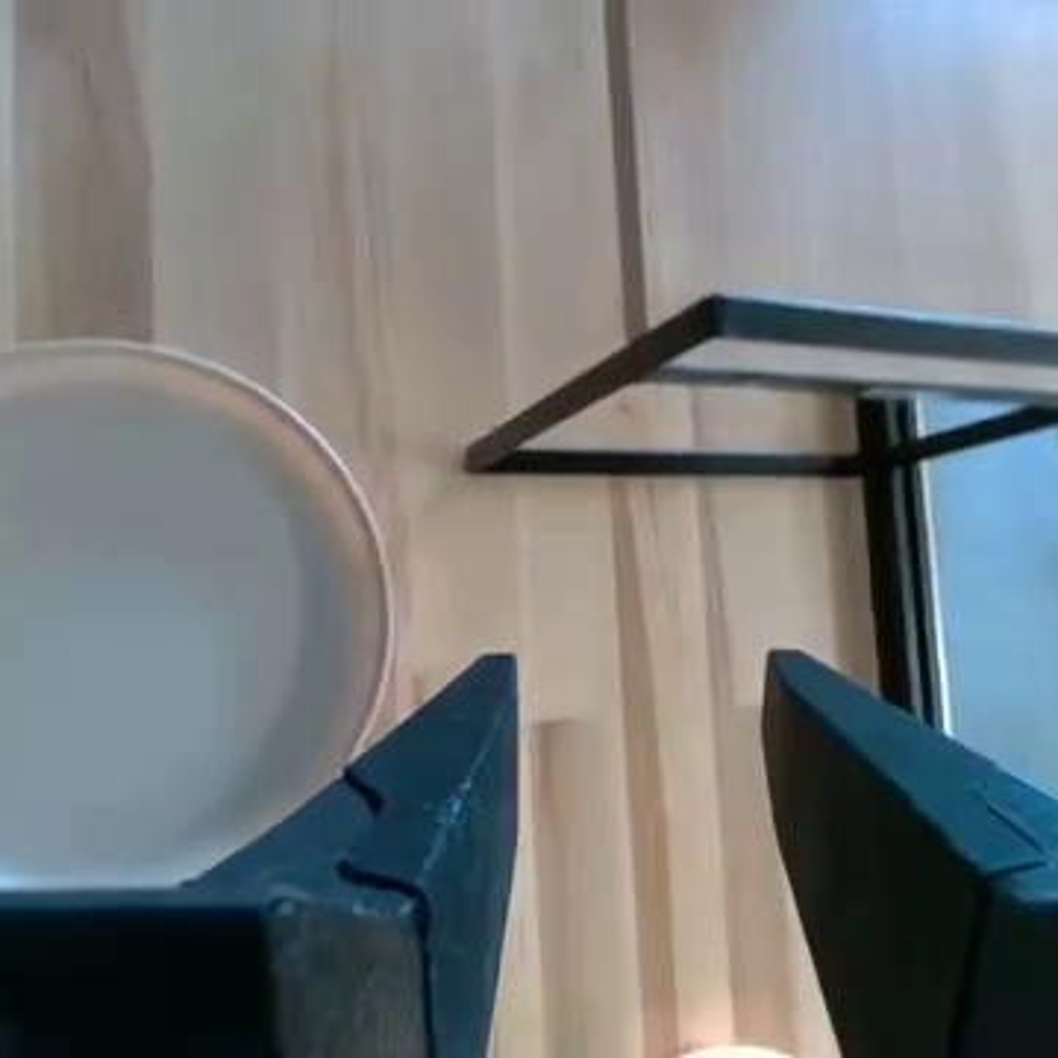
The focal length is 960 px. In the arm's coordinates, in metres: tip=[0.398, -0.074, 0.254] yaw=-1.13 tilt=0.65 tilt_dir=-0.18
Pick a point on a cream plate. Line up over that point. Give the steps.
Cream plate: pixel (72, 612)
Going straight down, the gripper lands at: (298, 682)
Gap right in the picture ≈ -0.077 m
Gap up in the picture ≈ 0.023 m
Picture right, in the arm's axes = (cos(yaw), sin(yaw)) = (cos(-1.13), sin(-1.13)) = (0.427, -0.904)
Picture up, in the arm's axes = (-sin(yaw), cos(yaw)) = (0.904, 0.427)
Move = gap right × picture right + gap up × picture up = -0.077 × (0.427, -0.904) + 0.023 × (0.904, 0.427) = (-0.012, 0.079) m
Goal = tip + move = (0.398, -0.074) + (-0.012, 0.079) = (0.386, 0.005) m
Length of the move = √((-0.012)² + 0.079²) = 0.080 m
Already lined up (within 0.02 m)? 0.080 ≥ 0.02, so no
